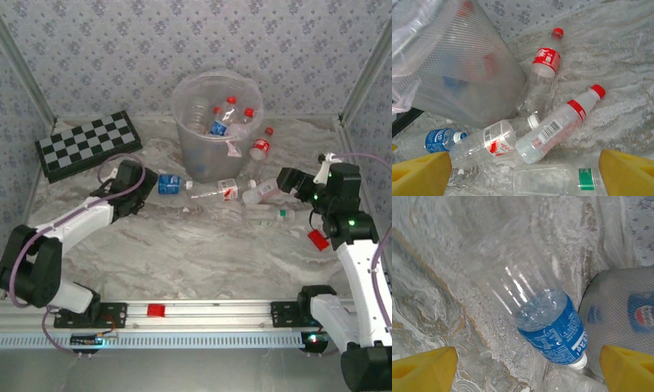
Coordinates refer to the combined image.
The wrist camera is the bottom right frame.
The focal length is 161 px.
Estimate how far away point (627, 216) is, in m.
0.353
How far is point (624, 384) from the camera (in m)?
0.070
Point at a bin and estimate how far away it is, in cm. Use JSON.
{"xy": [621, 310], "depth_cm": 21.8}
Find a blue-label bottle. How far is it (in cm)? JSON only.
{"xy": [554, 330], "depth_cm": 15.8}
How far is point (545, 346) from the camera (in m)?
0.166
